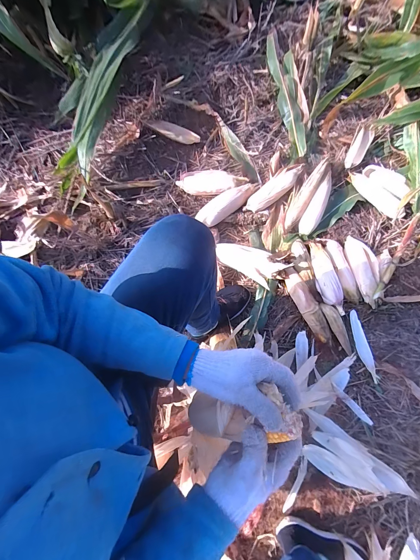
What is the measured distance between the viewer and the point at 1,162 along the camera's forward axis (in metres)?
1.208

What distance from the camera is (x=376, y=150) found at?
103.2 cm

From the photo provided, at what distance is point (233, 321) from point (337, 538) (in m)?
0.631

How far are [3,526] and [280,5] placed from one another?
1926mm

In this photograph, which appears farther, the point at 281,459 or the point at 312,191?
the point at 312,191

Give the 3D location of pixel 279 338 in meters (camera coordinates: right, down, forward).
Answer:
(0.228, 0.196, 0.807)

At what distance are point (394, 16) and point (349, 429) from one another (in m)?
1.832

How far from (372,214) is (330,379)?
0.643 metres

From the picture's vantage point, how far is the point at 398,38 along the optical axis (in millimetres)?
1174

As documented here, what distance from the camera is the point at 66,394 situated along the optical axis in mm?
236

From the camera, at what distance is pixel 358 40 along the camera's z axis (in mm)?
1198

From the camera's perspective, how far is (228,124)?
3.748ft

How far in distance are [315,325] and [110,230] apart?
785 mm

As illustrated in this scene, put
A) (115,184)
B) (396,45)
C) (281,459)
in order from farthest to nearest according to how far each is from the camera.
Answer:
(396,45) → (115,184) → (281,459)

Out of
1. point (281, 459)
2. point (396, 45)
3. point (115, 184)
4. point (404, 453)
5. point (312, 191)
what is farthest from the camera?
point (396, 45)

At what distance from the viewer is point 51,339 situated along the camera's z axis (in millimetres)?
297

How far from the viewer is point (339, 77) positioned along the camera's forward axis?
46.77 inches

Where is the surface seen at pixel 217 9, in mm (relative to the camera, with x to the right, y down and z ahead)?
(45, -1211, 1304)

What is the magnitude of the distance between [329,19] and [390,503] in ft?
6.345

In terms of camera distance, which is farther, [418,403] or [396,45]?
[396,45]

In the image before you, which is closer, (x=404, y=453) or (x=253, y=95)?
(x=404, y=453)

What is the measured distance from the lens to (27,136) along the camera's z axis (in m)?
1.245

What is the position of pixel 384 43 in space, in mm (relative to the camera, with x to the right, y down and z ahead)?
(771, -1019, 1180)
